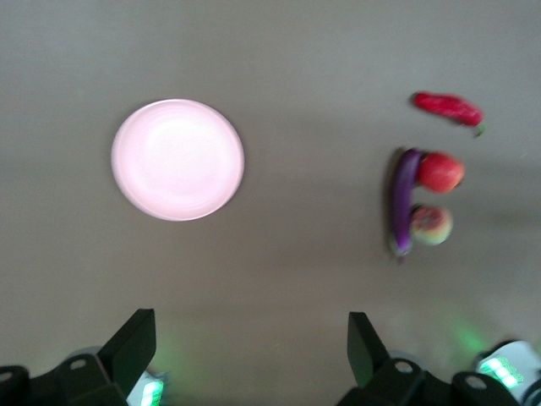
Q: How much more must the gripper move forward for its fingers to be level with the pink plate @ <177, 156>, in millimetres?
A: 386
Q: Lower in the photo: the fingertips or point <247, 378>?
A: point <247, 378>
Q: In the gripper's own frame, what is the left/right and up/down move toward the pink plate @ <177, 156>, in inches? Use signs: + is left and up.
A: [5.8, 4.4]
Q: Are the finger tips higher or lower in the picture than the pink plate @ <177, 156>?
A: lower
